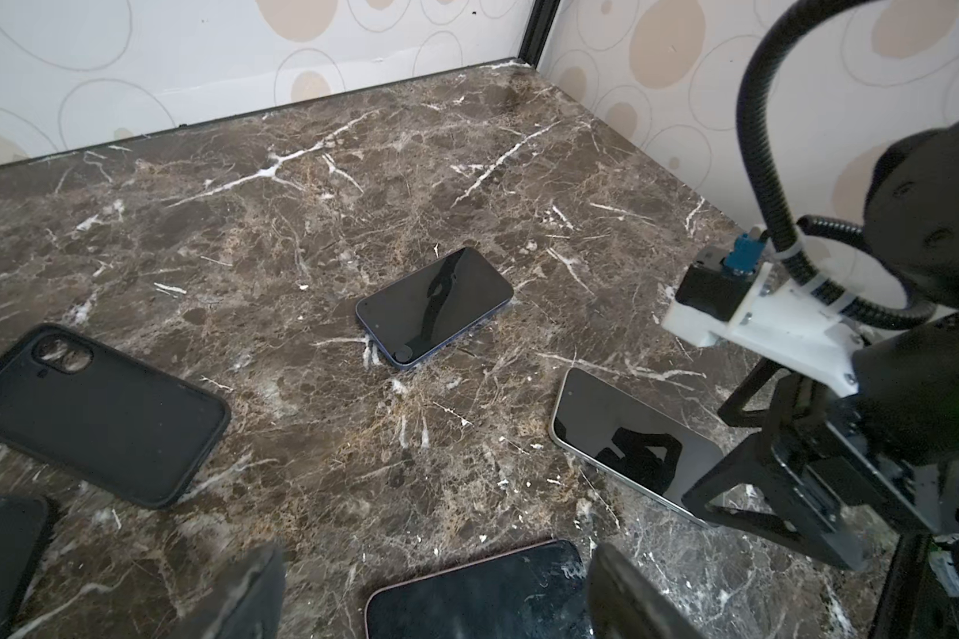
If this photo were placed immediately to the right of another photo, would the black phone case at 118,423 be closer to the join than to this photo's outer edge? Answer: Yes
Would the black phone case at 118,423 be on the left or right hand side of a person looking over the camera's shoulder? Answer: Left
